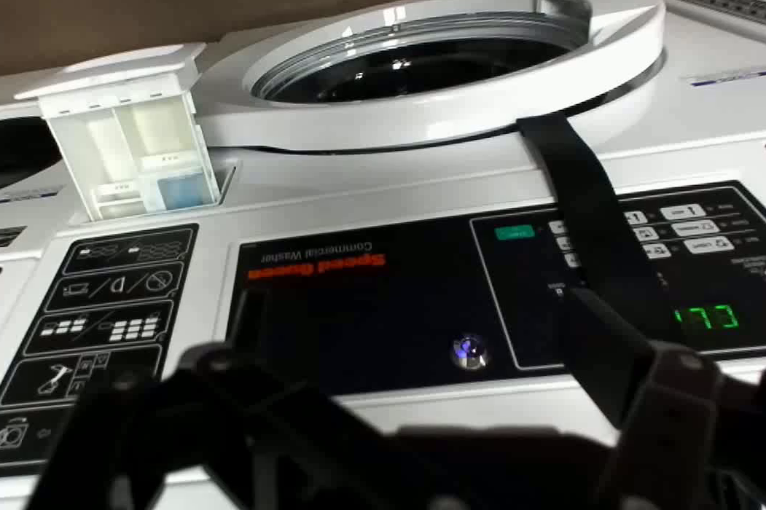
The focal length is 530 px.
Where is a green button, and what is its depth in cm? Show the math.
Location: (514, 232)
Edges: (495, 234), (534, 230)
Apparent size = √((534 - 495)² + (234 - 230)²) = 39 px
Physical size ≈ 2.4 cm
Distance from the camera = focal length × physical size / apparent size = 530 × 2.4 / 39 = 32.6 cm
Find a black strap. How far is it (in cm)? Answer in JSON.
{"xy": [578, 167], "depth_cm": 37.7}
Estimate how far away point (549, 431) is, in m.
0.236
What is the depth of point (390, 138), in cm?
46.2
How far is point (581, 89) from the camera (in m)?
0.461
